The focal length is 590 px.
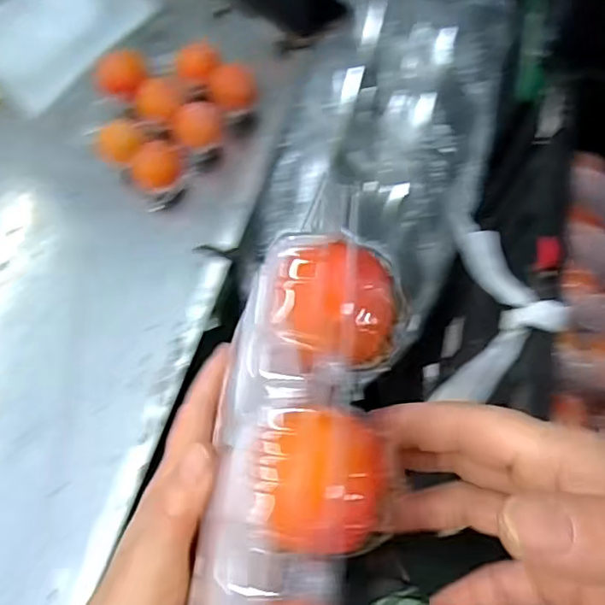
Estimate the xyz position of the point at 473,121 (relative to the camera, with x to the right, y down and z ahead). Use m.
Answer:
(0.193, -0.203, 0.658)

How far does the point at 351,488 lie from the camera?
0.182 m

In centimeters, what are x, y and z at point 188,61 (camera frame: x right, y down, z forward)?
(-11.4, -24.0, 58.6)

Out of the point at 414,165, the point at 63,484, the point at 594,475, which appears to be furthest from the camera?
the point at 414,165

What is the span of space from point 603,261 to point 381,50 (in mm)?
343

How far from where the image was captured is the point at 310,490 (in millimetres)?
178

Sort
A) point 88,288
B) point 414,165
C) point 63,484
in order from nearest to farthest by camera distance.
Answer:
point 63,484
point 88,288
point 414,165

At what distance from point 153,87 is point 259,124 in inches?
4.45

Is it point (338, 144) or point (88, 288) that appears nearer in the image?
point (88, 288)

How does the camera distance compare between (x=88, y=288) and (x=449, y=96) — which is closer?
(x=88, y=288)

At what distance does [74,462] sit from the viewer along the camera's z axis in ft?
1.636

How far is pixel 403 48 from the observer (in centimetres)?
66.4

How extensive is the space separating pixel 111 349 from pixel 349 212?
27.8cm

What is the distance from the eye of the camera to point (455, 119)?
0.656 metres

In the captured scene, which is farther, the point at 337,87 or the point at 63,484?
the point at 337,87

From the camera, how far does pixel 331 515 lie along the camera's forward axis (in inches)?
7.01

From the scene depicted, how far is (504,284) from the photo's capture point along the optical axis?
40.4 centimetres

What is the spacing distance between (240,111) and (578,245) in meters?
0.355

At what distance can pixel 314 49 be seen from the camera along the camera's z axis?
26.02 inches

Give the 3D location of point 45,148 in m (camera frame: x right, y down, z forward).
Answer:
(-0.274, -0.164, 0.624)

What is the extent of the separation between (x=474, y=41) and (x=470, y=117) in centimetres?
9.0

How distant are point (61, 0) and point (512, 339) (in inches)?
23.67

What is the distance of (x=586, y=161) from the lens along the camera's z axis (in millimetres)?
559
